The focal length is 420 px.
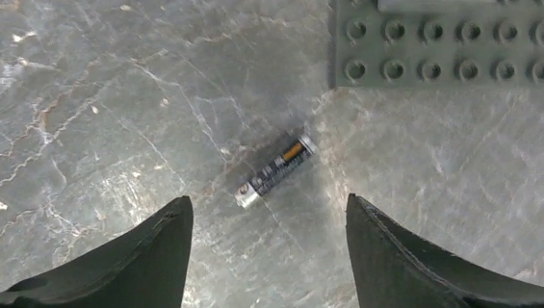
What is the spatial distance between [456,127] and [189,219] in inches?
5.01

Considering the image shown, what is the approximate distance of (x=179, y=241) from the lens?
130mm

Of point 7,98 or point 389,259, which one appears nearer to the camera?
point 389,259

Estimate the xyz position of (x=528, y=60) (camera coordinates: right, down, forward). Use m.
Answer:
(0.111, -0.041, 0.179)

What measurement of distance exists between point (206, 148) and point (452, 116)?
112 mm

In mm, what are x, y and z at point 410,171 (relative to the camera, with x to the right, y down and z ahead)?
(64, 8, 192)

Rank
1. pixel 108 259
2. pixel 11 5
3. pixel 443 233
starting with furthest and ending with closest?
pixel 443 233, pixel 11 5, pixel 108 259

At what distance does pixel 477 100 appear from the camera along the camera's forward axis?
18.9 centimetres

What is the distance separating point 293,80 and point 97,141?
0.090m

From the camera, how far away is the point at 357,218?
0.133 meters

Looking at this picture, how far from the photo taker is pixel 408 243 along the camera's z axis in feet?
0.322

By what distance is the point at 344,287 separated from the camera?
19.9 cm

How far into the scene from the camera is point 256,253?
0.194 meters

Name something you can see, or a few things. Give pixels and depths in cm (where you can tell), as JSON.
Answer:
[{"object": "grey studded plate", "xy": [482, 41], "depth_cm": 17.6}, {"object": "orange band", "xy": [292, 153]}]

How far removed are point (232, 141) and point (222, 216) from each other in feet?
0.114

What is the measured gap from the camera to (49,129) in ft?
0.594

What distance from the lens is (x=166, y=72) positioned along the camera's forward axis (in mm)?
180

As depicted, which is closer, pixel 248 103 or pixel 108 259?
pixel 108 259
